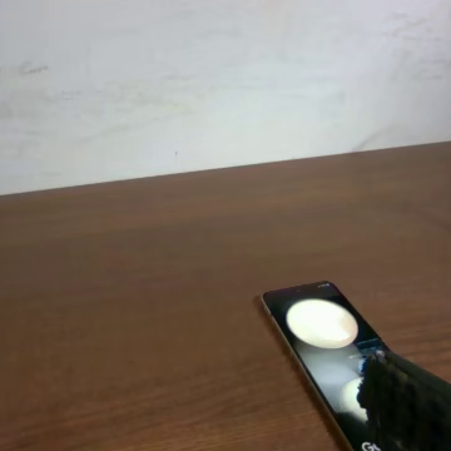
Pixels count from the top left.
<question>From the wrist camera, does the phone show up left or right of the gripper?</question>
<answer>Pretty sure it's right.</answer>
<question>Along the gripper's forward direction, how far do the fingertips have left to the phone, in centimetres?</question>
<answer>It's 17.9 cm.</answer>
